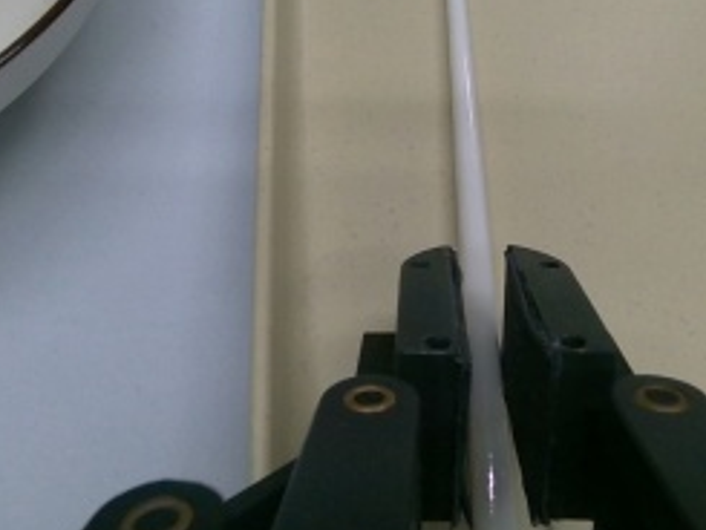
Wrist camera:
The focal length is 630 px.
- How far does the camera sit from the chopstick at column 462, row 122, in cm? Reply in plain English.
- From where the picture was taken, the chopstick at column 462, row 122 is about 13.9 centimetres away.
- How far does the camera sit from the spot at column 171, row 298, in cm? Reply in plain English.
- From where the picture was taken, the spot at column 171, row 298 is about 11.8 centimetres away.
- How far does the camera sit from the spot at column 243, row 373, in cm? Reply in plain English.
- From where the picture was taken, the spot at column 243, row 373 is about 11.1 centimetres away.
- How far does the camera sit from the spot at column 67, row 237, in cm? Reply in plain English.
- From where the picture was taken, the spot at column 67, row 237 is about 12.4 centimetres away.
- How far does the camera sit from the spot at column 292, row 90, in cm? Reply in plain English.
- From where the picture was taken, the spot at column 292, row 90 is about 13.9 centimetres away.
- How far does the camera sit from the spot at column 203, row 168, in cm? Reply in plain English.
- From where the picture was taken, the spot at column 203, row 168 is about 13.3 centimetres away.
